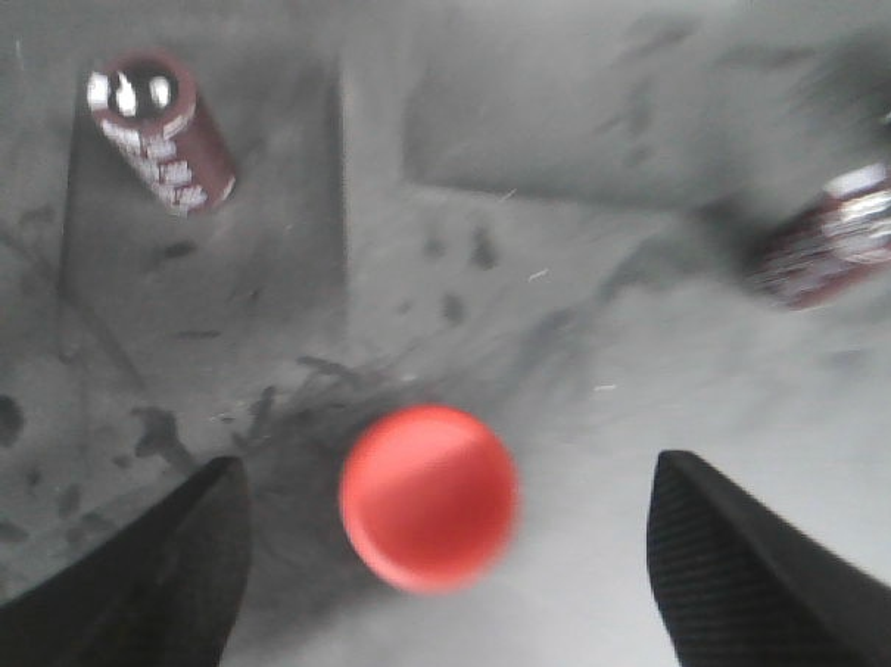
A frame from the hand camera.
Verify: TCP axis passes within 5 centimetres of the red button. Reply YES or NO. YES
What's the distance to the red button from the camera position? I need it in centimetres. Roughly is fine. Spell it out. sixteen centimetres
